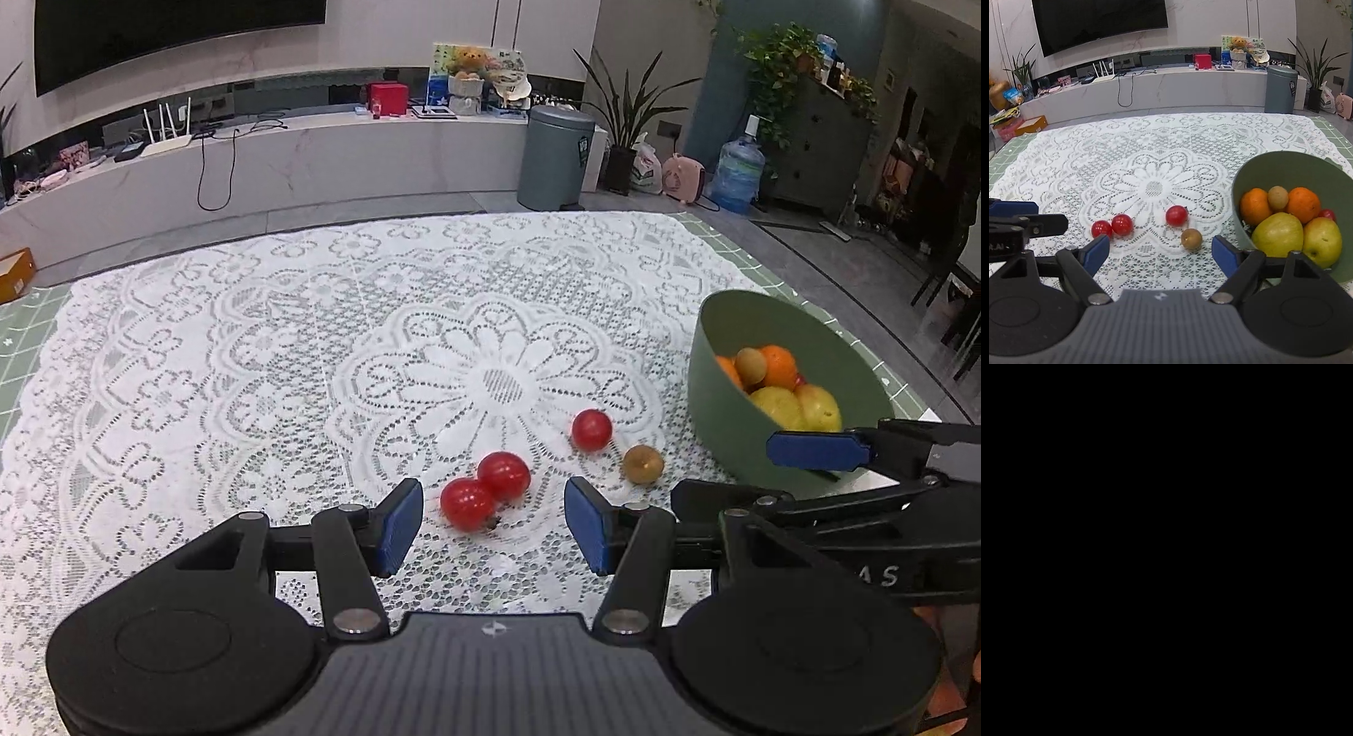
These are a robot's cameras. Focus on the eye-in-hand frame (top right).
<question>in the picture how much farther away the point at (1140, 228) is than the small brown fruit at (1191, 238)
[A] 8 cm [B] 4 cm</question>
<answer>[B]</answer>
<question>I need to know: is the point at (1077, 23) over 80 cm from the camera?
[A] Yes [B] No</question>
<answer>[A]</answer>
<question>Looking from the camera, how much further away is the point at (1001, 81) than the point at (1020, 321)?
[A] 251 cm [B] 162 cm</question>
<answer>[B]</answer>
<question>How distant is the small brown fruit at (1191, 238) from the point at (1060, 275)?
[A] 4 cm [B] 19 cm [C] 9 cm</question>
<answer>[B]</answer>
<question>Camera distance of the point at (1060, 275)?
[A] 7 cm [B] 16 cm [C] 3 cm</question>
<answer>[A]</answer>
